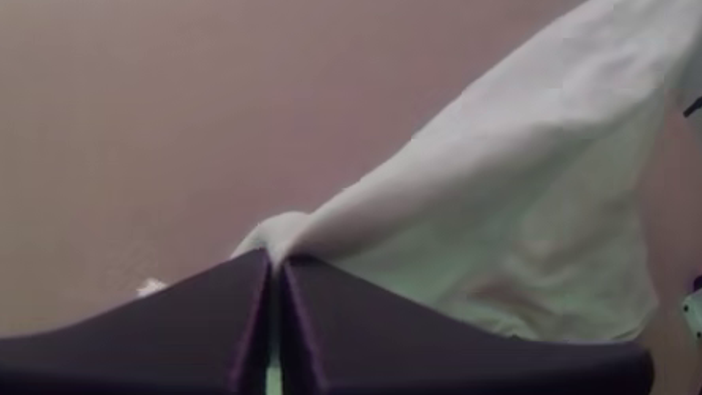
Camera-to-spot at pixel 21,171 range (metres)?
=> Somewhere near 0.350 meters.
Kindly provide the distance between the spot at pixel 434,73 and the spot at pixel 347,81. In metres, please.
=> Around 0.109 meters, point to point.
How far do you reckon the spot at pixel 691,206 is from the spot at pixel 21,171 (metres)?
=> My estimate is 0.782 meters.
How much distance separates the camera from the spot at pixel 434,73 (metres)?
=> Around 0.565 meters.
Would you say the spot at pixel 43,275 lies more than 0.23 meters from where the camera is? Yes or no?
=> yes
